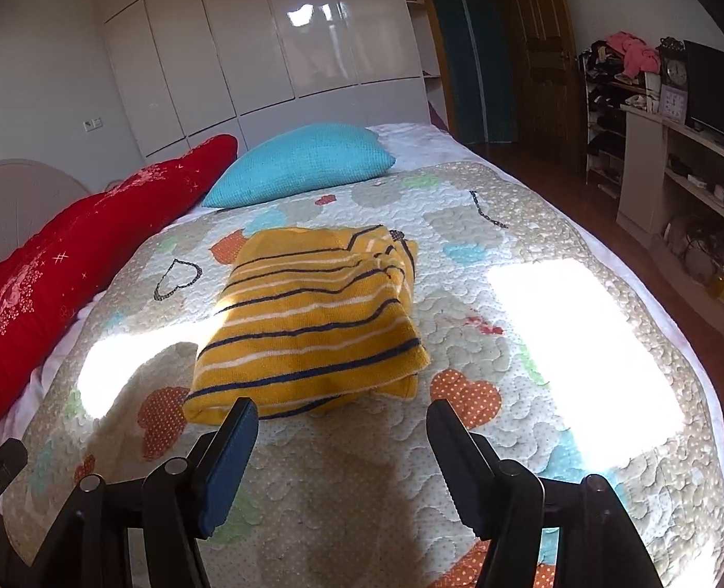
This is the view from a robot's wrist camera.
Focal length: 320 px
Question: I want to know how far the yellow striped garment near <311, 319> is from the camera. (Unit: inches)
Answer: 9.8 in or so.

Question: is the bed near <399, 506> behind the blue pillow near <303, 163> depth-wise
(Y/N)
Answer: N

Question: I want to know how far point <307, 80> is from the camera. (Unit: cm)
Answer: 170.7 cm or so.

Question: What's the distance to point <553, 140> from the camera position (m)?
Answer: I'd say 2.085 m.

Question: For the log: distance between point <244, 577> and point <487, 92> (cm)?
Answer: About 344.8 cm apart.

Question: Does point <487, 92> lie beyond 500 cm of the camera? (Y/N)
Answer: N

